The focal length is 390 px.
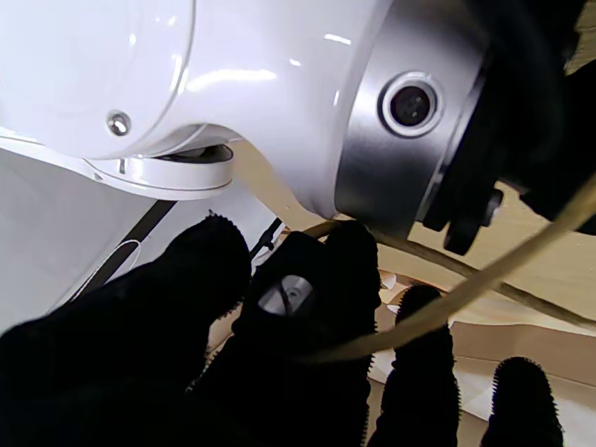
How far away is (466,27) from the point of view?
0.254 ft

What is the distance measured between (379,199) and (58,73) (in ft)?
0.279

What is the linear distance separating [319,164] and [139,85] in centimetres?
4.5

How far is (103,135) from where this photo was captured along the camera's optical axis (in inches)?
3.74

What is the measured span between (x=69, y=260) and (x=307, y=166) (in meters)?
0.954

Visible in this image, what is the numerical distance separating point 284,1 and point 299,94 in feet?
0.059

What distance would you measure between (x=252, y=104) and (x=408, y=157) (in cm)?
3.6

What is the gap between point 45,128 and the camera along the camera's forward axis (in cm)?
10.0

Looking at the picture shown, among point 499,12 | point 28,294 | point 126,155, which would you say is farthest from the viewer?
point 28,294

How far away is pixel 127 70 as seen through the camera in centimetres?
8.6

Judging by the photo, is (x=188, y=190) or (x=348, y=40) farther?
(x=188, y=190)

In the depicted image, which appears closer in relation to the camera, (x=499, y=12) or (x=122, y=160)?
(x=499, y=12)

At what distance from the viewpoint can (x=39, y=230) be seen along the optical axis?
2.632ft

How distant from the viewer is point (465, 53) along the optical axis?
78 millimetres

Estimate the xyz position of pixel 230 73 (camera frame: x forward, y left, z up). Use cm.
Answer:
(8.4, 1.5, 3.2)

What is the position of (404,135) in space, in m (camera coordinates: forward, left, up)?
(0.085, -0.022, 0.018)

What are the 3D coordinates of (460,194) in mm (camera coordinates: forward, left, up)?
(94, -37, 7)

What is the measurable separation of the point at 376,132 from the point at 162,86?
48 mm

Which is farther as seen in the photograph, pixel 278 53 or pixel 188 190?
pixel 188 190

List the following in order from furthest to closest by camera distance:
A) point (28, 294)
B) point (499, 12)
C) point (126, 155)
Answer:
point (28, 294), point (126, 155), point (499, 12)

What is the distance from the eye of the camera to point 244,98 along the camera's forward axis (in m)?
0.086

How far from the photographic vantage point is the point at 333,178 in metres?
0.094

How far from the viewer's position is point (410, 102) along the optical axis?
3.22 inches
